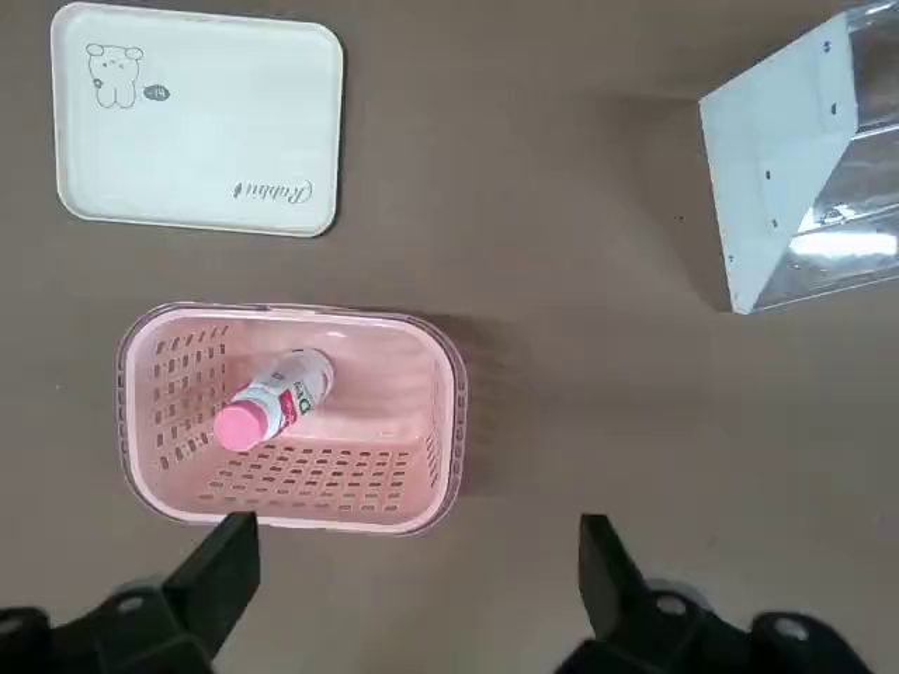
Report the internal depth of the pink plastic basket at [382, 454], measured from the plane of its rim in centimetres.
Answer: 17.2 centimetres
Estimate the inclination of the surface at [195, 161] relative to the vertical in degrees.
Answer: 90°
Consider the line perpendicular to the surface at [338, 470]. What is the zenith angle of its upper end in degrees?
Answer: 85°
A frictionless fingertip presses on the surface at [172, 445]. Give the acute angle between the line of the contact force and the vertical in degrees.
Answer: 85°
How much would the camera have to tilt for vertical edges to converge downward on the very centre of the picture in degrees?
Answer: 8°
